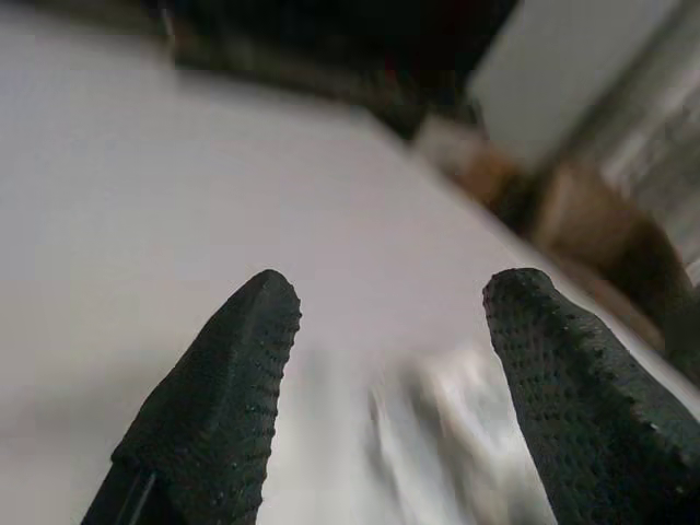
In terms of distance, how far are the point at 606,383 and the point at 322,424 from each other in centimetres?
17.4

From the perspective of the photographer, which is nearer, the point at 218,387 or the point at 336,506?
the point at 218,387

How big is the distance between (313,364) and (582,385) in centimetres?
19.1

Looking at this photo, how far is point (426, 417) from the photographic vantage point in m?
0.25

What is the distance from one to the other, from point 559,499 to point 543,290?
3.6 centimetres

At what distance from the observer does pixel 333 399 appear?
232 millimetres

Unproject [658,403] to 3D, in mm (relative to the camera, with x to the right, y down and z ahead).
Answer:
(41, 19, 60)

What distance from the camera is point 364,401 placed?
0.794 ft

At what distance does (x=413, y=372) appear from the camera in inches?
10.99

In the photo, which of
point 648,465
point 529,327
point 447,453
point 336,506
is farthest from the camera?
point 447,453

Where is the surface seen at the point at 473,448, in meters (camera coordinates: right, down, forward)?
(0.067, 0.105, 0.252)

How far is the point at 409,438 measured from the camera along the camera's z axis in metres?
0.24

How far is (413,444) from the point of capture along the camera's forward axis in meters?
0.24

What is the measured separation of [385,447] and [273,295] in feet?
0.53

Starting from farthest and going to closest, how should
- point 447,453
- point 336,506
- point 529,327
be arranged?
1. point 447,453
2. point 336,506
3. point 529,327

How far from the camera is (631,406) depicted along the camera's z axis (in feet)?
0.20

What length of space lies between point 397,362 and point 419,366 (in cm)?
1.6

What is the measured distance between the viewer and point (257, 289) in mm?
89

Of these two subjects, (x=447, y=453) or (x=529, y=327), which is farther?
(x=447, y=453)

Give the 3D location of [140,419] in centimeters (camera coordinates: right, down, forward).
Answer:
(-2.9, 2.1, 6.1)

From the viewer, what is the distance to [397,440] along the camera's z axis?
0.23 meters

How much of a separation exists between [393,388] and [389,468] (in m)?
0.05

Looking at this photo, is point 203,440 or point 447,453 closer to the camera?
point 203,440
